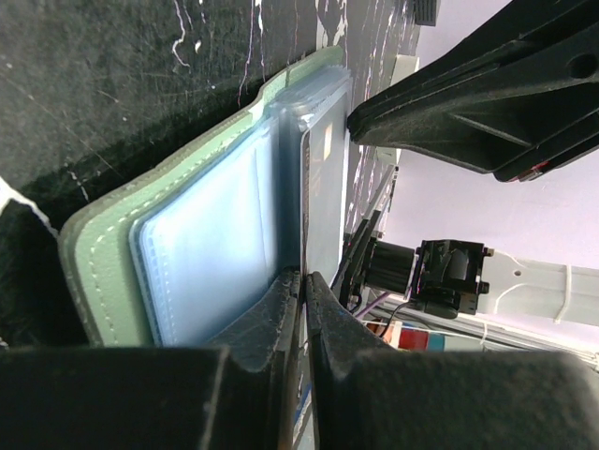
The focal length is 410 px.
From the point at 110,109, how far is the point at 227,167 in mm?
28

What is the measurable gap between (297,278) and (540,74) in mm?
111

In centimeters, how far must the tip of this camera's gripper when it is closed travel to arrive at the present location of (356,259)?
31.9

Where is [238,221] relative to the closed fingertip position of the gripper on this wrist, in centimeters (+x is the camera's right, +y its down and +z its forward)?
(-1.6, -2.0, -4.7)

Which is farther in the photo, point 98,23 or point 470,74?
point 470,74

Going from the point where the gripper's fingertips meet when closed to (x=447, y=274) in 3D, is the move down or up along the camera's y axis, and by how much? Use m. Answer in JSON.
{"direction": "down", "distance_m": 0.037}

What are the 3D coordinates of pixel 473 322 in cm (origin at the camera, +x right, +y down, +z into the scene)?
(35.7, 20.1, 81.9)

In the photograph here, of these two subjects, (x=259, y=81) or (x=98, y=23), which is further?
(x=259, y=81)

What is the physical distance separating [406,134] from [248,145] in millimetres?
90

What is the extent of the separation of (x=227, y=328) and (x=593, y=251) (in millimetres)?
798

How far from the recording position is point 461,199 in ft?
2.408

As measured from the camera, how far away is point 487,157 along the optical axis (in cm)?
18.9

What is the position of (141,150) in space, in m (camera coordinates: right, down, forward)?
(-0.031, -0.014, 0.079)

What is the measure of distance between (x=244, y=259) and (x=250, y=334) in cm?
2.9

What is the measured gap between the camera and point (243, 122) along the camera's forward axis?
0.332ft

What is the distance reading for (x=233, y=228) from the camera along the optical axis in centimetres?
10.0

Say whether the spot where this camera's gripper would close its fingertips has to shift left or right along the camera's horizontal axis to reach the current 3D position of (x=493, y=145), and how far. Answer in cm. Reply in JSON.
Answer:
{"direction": "right", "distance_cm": 9.0}

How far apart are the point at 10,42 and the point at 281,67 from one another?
0.310 ft

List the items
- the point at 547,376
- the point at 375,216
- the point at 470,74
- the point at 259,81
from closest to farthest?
the point at 547,376
the point at 259,81
the point at 470,74
the point at 375,216

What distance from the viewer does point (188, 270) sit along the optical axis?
0.083 meters

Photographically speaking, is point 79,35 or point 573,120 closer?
point 79,35

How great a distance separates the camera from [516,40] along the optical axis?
14.5cm

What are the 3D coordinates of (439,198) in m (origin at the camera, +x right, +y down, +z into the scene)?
(0.262, -0.050, 0.750)

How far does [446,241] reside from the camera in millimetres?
483

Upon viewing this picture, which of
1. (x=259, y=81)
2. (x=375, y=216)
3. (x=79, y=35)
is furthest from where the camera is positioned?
(x=375, y=216)

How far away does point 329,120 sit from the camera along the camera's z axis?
14.0 centimetres

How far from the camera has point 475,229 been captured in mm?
746
